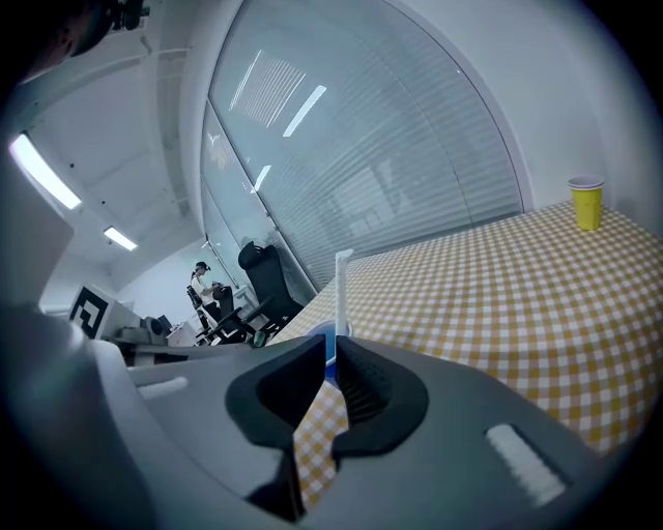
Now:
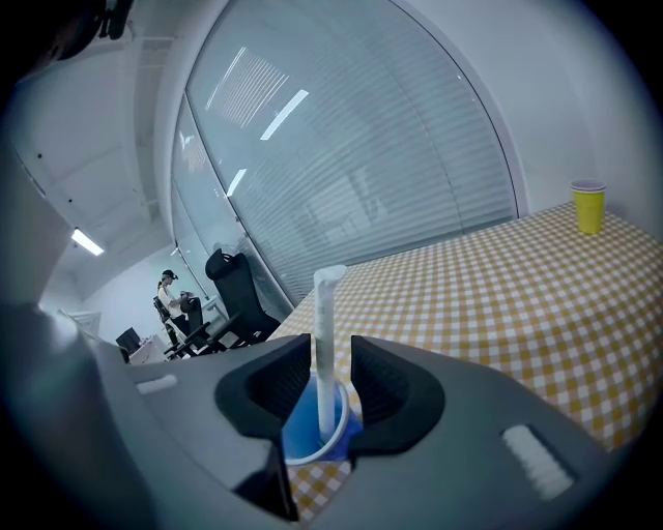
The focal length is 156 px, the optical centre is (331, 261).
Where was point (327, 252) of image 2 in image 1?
[351, 242]
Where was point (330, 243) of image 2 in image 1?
[354, 235]
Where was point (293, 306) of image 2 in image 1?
[316, 295]
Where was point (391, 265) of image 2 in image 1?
[404, 257]
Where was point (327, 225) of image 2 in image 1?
[352, 218]
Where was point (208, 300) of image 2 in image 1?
[238, 289]
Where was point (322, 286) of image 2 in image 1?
[342, 262]
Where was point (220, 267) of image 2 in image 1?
[251, 258]
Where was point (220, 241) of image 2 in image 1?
[249, 235]
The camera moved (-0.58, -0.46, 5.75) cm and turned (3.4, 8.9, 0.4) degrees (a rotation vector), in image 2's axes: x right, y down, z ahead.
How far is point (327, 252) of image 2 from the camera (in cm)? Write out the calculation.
Same point in image 1: (351, 242)
Lens distortion: small
Corrected for the turn = (351, 242) rotated by (-3.4, -8.9, -0.4) degrees = (327, 251)
Disparity in y = 251 − 252 = -1 px, too small to triangulate
Depth by eye ≈ 61.4 cm
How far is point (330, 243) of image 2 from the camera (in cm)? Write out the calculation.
Same point in image 1: (354, 235)
Lens distortion: small
Corrected for the turn = (354, 235) rotated by (-3.4, -8.9, -0.4) degrees = (329, 245)
Disparity in y = 245 − 243 = 2 px, too small to triangulate
Depth by eye ≈ 58.7 cm
